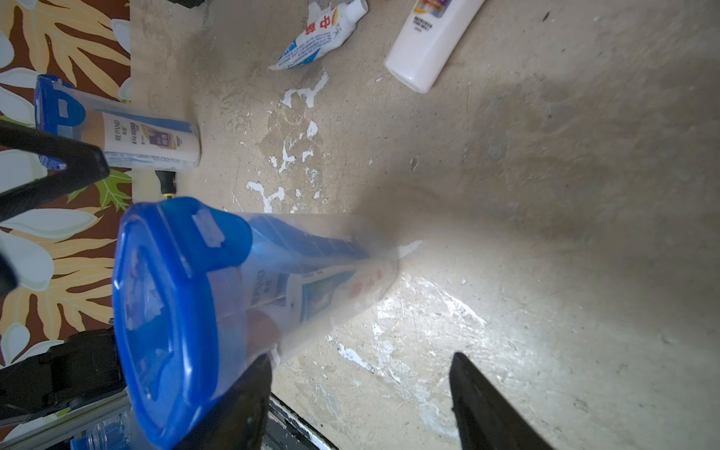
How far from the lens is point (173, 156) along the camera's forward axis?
0.348 meters

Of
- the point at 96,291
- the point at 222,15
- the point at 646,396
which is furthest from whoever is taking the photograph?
the point at 96,291

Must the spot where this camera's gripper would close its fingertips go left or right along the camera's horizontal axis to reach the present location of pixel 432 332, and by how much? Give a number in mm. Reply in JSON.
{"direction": "right", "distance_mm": 53}

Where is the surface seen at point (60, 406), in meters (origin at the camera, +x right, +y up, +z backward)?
(-0.370, -0.212, -0.315)

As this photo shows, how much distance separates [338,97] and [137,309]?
19.7cm

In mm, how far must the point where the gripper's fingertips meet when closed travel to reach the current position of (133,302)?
98

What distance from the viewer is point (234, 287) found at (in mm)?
92

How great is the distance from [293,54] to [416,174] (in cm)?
15.5

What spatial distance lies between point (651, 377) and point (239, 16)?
1.493 feet

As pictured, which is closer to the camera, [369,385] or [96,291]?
[369,385]

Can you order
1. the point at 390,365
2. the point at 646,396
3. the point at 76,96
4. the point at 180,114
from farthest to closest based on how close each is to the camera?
1. the point at 180,114
2. the point at 76,96
3. the point at 390,365
4. the point at 646,396

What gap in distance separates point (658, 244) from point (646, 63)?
3.14 inches

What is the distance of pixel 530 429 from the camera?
0.062 meters

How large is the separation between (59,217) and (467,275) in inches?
31.01

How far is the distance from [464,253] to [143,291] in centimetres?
17.0

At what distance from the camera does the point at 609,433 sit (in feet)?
0.431

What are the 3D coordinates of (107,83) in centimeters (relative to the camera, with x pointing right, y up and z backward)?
(-55.9, 29.3, -56.4)

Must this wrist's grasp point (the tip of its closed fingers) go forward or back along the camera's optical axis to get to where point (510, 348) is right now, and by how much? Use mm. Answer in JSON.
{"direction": "forward", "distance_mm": 61}

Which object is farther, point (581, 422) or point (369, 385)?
point (369, 385)

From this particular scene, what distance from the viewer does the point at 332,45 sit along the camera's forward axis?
0.710ft

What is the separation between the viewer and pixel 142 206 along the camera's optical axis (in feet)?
0.301

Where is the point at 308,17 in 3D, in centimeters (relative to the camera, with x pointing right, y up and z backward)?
(-4.8, 18.4, -24.2)

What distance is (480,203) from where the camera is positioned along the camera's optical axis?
0.532 feet

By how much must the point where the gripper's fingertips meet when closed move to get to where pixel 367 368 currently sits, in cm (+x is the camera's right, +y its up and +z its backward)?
(0.7, -6.6, -12.3)

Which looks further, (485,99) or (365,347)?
(365,347)

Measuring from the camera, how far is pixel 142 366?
0.337 ft

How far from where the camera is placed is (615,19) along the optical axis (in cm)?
12.4
